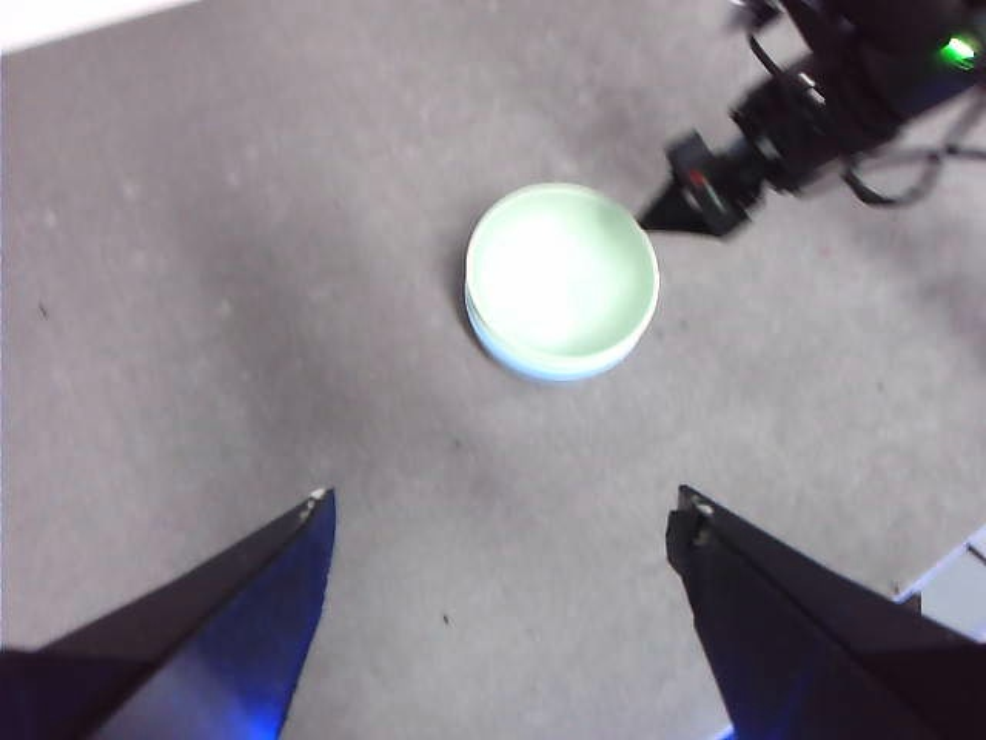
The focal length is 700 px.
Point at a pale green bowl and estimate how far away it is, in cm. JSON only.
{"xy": [563, 281], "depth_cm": 56.1}
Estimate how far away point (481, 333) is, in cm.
52.4
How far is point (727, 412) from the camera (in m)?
0.553
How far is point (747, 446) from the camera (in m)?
0.542
